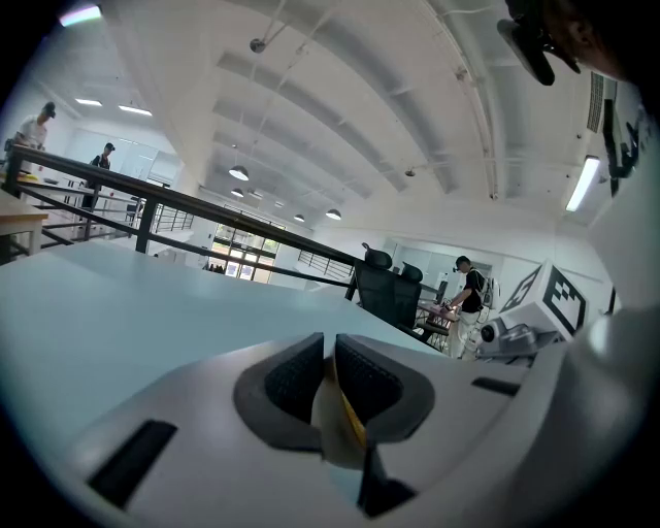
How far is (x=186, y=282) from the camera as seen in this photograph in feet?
1.22

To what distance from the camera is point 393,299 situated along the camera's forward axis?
3.957ft

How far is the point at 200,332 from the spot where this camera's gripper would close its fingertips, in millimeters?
291

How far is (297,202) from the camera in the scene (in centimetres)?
685.3

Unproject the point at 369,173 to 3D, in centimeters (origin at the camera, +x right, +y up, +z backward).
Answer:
(117.7, 252.7, -417.7)

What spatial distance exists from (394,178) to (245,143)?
4487 millimetres

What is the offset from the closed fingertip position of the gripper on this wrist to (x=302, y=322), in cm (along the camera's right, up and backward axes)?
(-8.9, -13.6, -33.6)

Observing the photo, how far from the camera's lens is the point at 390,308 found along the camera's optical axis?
113.3cm

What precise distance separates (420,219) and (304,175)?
3965 millimetres

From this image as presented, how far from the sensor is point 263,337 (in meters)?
0.30

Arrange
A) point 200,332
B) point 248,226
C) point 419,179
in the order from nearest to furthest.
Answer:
point 200,332 < point 248,226 < point 419,179

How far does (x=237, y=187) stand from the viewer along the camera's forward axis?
19.256 feet

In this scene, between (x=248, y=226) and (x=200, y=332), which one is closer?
(x=200, y=332)

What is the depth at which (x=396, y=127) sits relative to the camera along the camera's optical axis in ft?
7.69

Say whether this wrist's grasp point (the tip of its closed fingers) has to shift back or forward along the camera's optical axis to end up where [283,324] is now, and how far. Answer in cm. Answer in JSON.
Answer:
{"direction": "forward", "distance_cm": 28.0}

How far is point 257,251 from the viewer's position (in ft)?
20.58

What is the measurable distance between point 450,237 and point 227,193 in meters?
8.38

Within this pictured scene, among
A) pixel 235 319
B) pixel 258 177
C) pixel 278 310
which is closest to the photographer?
pixel 235 319

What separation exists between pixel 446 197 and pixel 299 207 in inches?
225.75

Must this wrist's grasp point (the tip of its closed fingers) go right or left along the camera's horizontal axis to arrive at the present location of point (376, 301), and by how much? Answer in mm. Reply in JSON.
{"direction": "right", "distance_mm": 312}

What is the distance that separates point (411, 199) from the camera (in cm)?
424.9

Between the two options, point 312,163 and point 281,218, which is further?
point 281,218

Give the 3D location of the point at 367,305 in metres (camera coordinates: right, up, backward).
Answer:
(0.233, -0.285, -0.919)

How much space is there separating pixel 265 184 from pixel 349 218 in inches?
144.55

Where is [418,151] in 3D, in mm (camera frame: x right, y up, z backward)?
(1959, 2404, -2765)

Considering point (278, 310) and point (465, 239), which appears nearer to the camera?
point (278, 310)

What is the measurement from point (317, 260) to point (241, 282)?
6.06 metres
